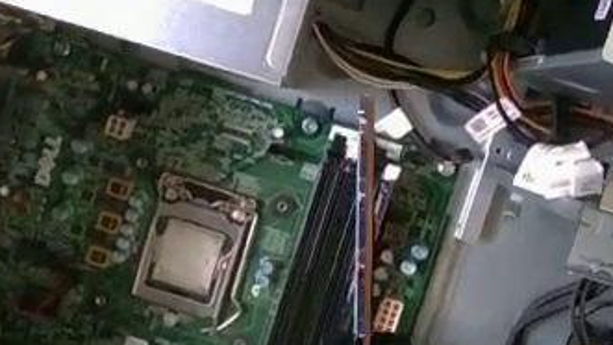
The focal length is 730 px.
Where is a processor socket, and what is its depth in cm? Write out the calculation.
Location: (200, 229)
Opposite edges: (175, 311), (212, 186)
Apparent size = √((212 − 175)² + (311 − 186)²) = 130 px
Actual size ≈ 6.6 cm
Distance from the camera = focal length × actual size / apparent size = 730 × 6.6 / 130 = 37.1 cm
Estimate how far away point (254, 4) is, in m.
0.227
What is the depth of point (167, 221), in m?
0.370
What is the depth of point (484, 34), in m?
0.378
